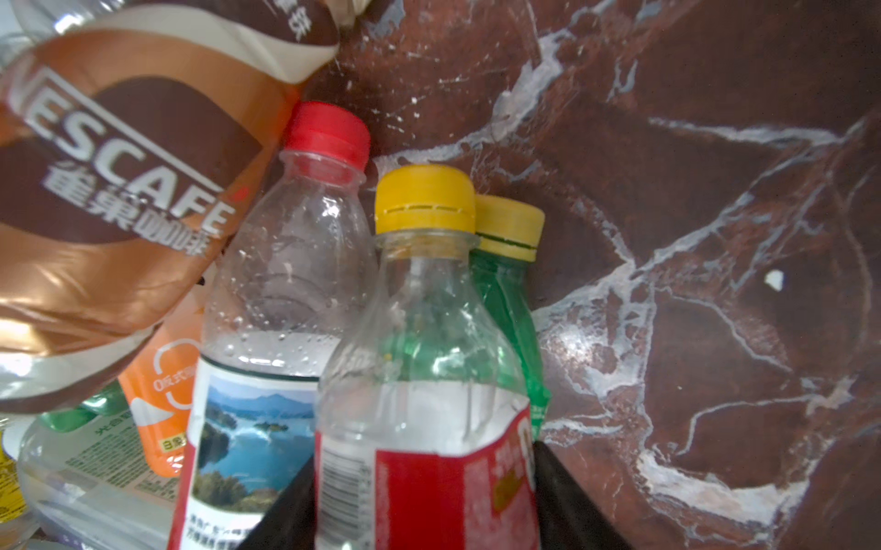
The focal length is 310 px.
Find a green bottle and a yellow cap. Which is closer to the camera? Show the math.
Green bottle: at (509, 220), depth ≈ 10.4 cm
Yellow cap: at (423, 193), depth ≈ 8.1 cm
Depths: 8.1 < 10.4
Answer: yellow cap
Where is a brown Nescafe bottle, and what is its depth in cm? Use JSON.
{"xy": [145, 106], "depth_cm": 7.5}
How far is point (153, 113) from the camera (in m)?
0.076
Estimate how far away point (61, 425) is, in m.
0.148
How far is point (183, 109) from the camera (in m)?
0.080
